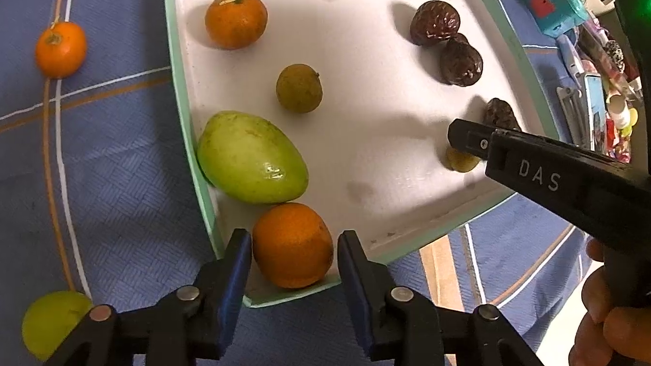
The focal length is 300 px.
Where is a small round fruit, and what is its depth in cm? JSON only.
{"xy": [298, 87], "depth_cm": 14.6}
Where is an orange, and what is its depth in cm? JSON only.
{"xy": [292, 246], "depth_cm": 11.1}
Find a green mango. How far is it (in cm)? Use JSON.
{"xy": [249, 157], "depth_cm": 11.9}
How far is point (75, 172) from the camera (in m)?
0.133
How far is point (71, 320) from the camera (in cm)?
9.0
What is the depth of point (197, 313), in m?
0.070
